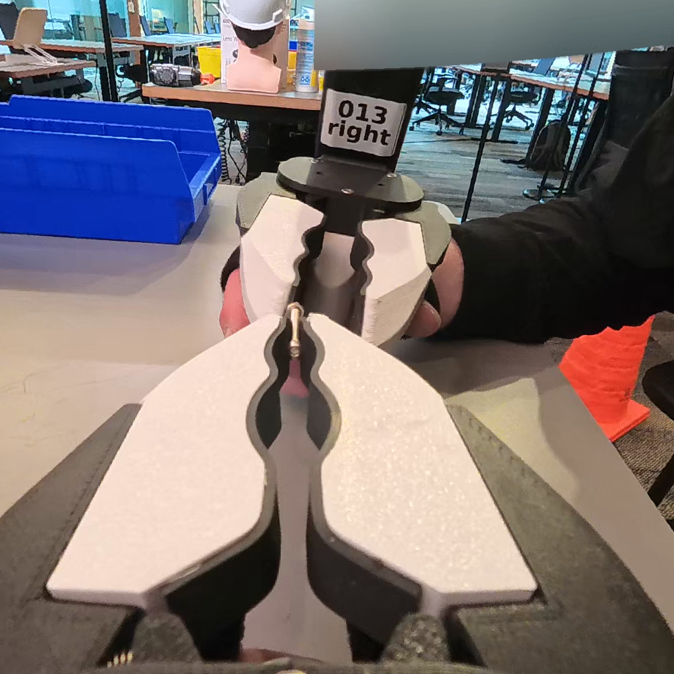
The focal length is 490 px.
- Given 7 centimeters, is the point at <372, 396> nearer the camera than that? (yes/no)
- no
- what is distance between the point at <460, 305> and the point at <506, 615>
- around 31.5 centimeters
- distance camera the point at <567, 355>
- around 158.4 centimeters
- Please tell me the depth of the point at <96, 552> as seen from the camera.
- around 6.3 centimeters
